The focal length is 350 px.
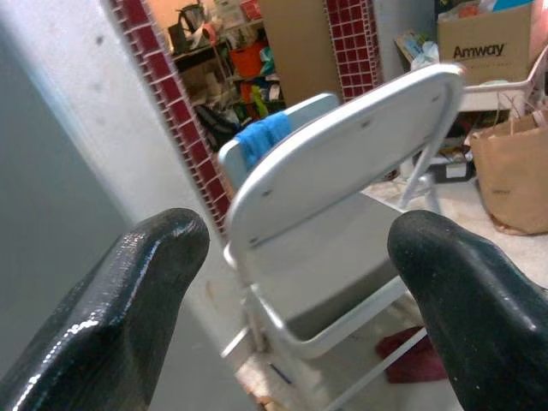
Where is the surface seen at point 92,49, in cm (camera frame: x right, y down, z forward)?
(-35.0, -30.4, 67.5)

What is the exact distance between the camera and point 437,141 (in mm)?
631

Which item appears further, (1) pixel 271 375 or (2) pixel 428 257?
(1) pixel 271 375

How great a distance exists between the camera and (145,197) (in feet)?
2.54

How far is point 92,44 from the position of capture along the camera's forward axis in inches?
26.51

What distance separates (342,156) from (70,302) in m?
0.45

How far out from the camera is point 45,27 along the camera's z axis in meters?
0.62

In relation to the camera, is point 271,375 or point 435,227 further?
point 271,375

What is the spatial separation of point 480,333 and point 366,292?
0.59 metres

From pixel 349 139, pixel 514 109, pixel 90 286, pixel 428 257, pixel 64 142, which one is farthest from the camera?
pixel 514 109

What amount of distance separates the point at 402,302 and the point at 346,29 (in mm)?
1046

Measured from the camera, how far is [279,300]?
671mm

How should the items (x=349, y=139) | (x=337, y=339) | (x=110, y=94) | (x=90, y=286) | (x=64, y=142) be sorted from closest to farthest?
(x=90, y=286) → (x=64, y=142) → (x=349, y=139) → (x=337, y=339) → (x=110, y=94)

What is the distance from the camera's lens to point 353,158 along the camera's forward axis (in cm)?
49.9

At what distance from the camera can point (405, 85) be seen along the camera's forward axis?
17.63 inches

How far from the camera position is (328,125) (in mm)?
411

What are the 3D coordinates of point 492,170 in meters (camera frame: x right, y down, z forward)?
(0.712, -0.114, 1.127)

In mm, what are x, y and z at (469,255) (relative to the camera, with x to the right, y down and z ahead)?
(40, 10, 71)

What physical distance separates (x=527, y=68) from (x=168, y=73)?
4.124 ft

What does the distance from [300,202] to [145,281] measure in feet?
1.44

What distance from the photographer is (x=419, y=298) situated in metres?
0.09

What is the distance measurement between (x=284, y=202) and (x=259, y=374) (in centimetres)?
71.9

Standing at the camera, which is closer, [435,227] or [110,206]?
[435,227]
